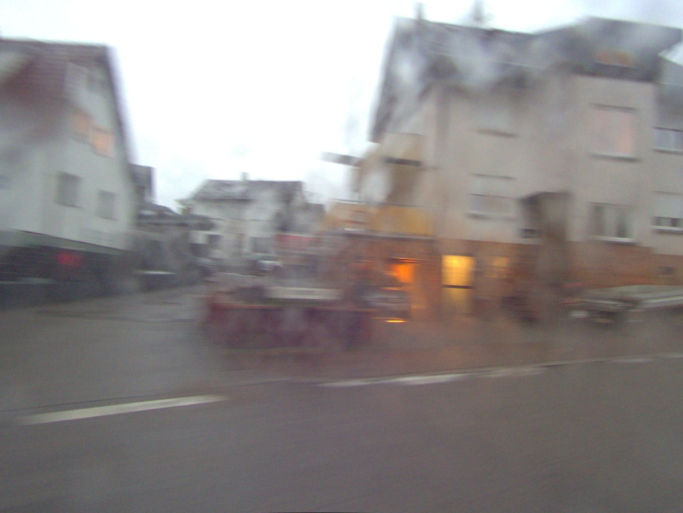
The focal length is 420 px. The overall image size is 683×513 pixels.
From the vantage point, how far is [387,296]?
40.5ft

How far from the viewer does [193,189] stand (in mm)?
38696

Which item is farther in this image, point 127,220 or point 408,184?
point 127,220

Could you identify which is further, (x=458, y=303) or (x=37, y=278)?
(x=458, y=303)

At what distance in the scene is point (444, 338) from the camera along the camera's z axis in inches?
350

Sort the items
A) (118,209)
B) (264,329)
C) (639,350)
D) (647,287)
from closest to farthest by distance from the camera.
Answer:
(264,329)
(639,350)
(647,287)
(118,209)

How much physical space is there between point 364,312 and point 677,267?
47.6 feet

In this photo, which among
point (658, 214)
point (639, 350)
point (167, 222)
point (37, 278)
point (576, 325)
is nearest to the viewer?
point (639, 350)

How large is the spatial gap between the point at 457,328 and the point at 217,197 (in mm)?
31779

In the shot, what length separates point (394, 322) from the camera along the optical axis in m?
11.1

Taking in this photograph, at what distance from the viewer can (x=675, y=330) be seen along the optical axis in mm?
11209

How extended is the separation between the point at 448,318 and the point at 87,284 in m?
10.5

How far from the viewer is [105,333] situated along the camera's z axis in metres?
7.25

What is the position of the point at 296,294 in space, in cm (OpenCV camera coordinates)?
(-74, 59, 677)

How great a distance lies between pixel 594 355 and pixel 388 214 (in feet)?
25.4

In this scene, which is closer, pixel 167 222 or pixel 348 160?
pixel 348 160

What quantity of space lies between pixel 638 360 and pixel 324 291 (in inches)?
218

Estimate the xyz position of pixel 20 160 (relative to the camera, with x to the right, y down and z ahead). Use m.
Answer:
(-9.23, -2.65, 11.65)

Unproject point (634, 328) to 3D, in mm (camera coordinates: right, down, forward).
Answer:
(7057, 1680, 10534)

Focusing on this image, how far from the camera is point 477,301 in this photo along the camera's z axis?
14.3 m

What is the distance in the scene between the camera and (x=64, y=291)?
11019mm

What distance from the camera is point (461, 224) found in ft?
47.7

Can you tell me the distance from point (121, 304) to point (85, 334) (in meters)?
3.92
